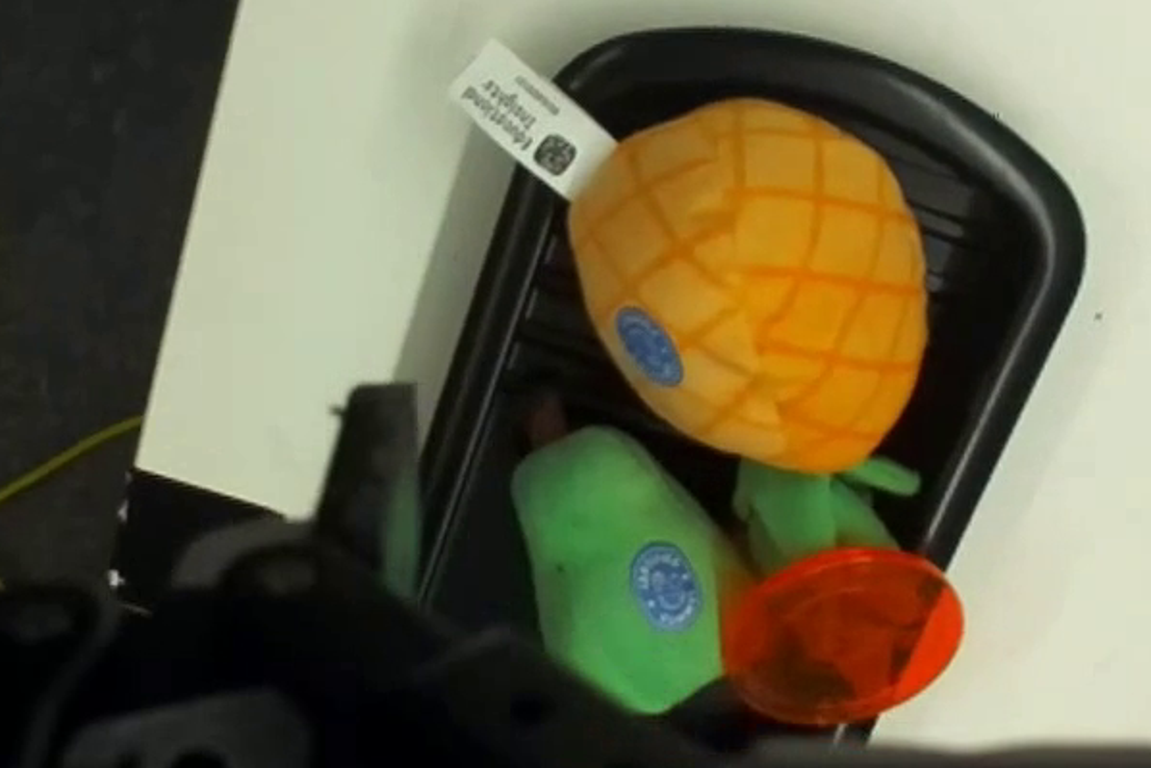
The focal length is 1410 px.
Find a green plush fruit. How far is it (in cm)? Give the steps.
Location: (620, 564)
Endpoints: (533, 589), (727, 548)
Apparent size = sqrt((727 - 533)^2 + (589 - 548)^2) = 198 px
Physical size ≈ 5.5 cm
Depth = focal length * physical size / apparent size = 1410 * 5.5 / 198 = 39.2 cm
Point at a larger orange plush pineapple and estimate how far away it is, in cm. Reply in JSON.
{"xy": [763, 285], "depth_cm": 31.6}
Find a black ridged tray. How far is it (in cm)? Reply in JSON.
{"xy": [1038, 228], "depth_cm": 37.2}
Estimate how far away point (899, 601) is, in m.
0.388
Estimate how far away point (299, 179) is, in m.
0.409
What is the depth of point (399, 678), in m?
0.095
